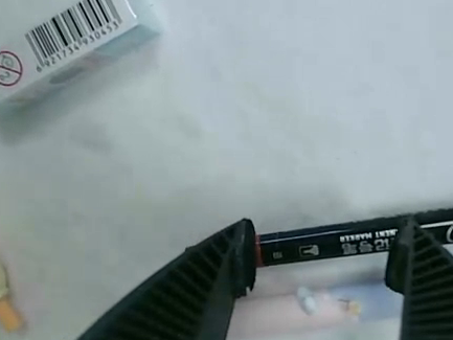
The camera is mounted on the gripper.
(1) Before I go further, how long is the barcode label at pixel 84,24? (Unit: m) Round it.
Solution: 0.03
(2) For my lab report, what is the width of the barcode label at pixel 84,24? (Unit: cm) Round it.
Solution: 1
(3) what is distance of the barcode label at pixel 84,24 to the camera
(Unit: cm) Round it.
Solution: 13
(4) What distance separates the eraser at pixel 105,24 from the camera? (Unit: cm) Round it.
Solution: 13
